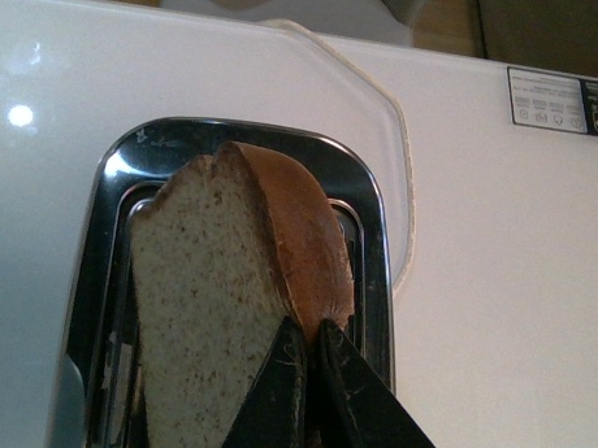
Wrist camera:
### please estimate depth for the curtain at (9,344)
I can't see the curtain here.

### Can the camera see the bread right now? Reply YES or NO.
YES.

